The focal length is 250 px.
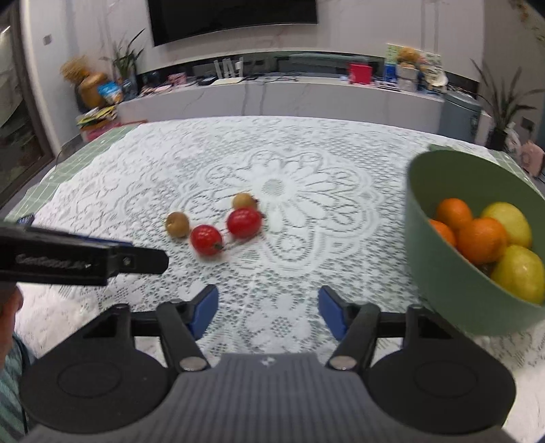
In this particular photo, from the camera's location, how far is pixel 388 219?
0.855 ft

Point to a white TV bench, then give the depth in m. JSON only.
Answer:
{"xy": [272, 95], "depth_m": 1.434}

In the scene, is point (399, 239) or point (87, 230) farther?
point (87, 230)

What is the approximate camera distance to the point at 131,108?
1.693 metres

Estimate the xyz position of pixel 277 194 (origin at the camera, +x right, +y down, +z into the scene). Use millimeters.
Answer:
(11, -43, 307)

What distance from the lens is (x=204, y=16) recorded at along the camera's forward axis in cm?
124.7

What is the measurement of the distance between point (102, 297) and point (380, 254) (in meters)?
0.276

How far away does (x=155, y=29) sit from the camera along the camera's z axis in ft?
4.401

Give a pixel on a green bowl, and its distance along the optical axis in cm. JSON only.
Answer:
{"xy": [442, 272], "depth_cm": 13.0}

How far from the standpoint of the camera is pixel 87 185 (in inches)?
15.12

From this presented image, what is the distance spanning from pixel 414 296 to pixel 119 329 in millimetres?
212

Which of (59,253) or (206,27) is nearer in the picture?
(59,253)

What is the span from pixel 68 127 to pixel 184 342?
302.2 centimetres

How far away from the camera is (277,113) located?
1506 millimetres

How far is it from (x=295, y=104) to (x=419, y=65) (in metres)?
0.902

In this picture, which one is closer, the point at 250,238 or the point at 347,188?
the point at 250,238

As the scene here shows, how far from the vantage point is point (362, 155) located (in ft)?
1.226

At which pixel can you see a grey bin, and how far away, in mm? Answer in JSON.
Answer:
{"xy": [459, 115], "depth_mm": 982}

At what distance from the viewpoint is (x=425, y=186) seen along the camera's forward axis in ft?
0.708

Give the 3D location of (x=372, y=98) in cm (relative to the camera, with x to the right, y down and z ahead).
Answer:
(62.1, -77.8, 128.7)
